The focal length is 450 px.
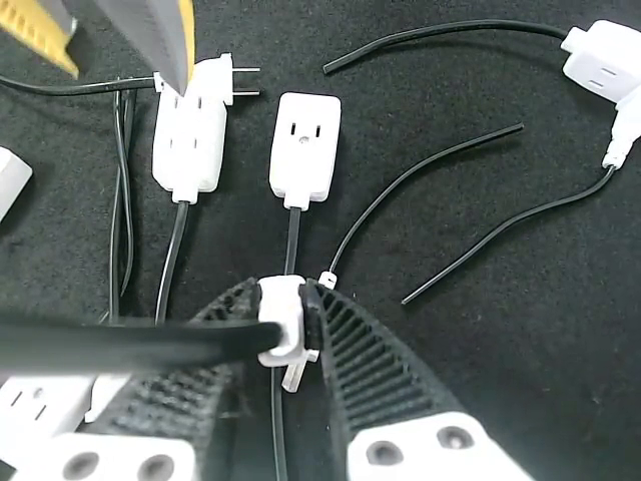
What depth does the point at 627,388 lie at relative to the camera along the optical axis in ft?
0.624

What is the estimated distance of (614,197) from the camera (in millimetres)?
217

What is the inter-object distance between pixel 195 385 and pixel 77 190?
0.175m

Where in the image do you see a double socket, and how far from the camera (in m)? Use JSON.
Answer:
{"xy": [191, 124], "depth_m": 0.216}

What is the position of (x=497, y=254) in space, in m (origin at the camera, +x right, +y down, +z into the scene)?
(0.084, 0.009, 0.210)

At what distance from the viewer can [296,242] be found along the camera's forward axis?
0.213 meters

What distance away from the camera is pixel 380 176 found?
0.225 meters

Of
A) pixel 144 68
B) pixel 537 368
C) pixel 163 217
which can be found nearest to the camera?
pixel 537 368

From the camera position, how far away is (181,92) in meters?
0.166

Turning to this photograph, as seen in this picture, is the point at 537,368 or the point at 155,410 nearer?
the point at 155,410

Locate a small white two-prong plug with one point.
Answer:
(281, 332)

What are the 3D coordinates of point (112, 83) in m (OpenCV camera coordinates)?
(-0.109, -0.081, 0.247)

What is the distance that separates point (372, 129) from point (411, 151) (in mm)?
23

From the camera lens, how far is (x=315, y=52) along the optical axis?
25.0 centimetres

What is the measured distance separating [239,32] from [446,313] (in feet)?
0.613

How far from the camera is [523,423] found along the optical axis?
0.187 metres

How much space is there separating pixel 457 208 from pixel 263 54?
133 mm

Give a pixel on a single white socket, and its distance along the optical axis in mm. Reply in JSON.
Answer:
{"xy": [305, 145], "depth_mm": 210}

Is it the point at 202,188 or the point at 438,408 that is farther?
the point at 202,188

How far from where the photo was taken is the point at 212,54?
25.2 cm
